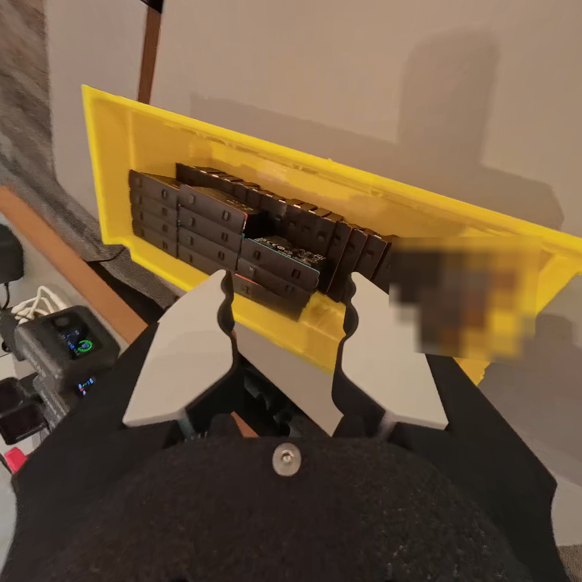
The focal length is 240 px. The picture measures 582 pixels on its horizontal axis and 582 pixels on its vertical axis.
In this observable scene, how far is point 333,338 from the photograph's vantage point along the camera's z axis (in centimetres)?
16.5

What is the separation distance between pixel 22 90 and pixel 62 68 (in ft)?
6.500

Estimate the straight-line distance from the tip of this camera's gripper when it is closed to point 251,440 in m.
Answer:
0.101

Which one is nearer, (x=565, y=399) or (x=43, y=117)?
(x=565, y=399)

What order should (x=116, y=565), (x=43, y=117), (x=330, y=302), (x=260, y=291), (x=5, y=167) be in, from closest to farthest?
(x=116, y=565)
(x=260, y=291)
(x=330, y=302)
(x=43, y=117)
(x=5, y=167)

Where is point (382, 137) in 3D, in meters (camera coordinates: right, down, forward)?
(0.066, -0.112, 0.177)

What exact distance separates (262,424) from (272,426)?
0.064 feet

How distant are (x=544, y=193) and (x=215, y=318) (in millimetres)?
205

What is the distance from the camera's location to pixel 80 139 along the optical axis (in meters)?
0.326

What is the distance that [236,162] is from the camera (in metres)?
0.233

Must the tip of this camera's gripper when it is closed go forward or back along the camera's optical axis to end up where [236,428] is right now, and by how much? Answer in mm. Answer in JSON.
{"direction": "back", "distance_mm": 86}

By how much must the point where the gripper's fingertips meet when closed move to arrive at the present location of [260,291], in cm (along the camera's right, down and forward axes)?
(-2.0, 1.0, 2.8)

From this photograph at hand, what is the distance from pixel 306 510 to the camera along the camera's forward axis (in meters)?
0.043

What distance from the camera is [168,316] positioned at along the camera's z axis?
0.092m

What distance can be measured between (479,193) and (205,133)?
0.576 ft

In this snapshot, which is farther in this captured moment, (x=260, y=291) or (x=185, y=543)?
(x=260, y=291)

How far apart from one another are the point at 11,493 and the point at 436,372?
3.906 metres

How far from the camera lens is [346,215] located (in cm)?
20.4

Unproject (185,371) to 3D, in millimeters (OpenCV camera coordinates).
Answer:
(-30, 23, 71)

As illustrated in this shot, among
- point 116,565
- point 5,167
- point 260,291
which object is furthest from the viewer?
point 5,167

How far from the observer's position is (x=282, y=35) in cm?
18.3

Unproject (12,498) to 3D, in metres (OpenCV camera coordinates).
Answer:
(-2.572, 1.918, 2.258)

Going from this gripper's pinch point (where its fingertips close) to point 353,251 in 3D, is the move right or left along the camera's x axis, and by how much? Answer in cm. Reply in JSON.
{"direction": "right", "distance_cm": 4.6}

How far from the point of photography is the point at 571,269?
0.386 feet

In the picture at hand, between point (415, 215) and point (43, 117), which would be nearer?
point (415, 215)

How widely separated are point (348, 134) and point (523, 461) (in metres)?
0.205

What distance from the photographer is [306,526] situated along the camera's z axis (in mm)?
41
